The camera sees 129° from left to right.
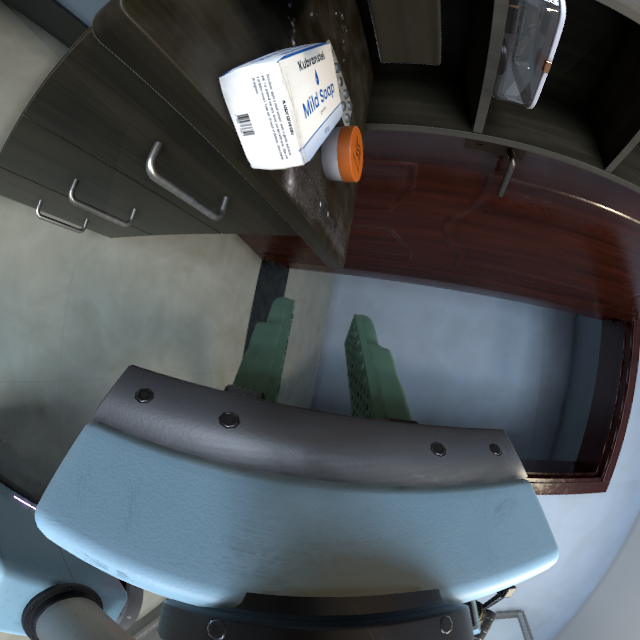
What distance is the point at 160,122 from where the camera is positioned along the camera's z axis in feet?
0.518

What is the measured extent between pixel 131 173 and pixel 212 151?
4.98 inches

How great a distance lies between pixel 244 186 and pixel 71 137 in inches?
7.72

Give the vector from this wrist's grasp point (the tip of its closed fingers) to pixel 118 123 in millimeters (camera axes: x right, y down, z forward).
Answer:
(-165, -162, -2)

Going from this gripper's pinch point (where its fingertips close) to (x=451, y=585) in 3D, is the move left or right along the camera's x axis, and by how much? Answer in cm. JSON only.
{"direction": "right", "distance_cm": 2.3}

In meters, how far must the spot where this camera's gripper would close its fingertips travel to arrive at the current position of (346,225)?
0.245

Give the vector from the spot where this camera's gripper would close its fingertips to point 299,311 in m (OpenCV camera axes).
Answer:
(-0.149, -0.063, 1.906)

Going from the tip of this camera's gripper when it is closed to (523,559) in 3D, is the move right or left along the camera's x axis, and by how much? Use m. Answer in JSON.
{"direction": "right", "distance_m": 0.043}

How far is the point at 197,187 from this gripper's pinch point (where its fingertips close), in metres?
0.237

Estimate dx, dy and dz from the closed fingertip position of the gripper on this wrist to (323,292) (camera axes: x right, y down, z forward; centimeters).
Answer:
(3.1, -24.8, 238.9)

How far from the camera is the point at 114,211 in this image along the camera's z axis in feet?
1.193

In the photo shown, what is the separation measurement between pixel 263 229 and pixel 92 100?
293 mm

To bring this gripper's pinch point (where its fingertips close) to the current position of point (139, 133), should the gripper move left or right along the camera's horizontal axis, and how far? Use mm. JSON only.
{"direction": "left", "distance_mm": 153}

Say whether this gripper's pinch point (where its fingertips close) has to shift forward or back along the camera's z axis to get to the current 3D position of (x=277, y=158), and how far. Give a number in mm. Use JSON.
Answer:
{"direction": "back", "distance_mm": 22}

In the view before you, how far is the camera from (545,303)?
3.884 ft

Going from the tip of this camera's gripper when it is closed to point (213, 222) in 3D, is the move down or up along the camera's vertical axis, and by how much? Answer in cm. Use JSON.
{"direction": "up", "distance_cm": 14.7}

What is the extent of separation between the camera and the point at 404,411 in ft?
0.296

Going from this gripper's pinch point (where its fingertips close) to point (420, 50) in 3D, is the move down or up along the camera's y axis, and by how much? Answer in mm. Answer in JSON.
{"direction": "up", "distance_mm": 105}

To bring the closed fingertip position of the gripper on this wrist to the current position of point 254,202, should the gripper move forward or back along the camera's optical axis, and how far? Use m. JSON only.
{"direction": "forward", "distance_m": 0.150}

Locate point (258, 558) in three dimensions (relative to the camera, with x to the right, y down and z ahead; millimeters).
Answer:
(-9, 37, 32)
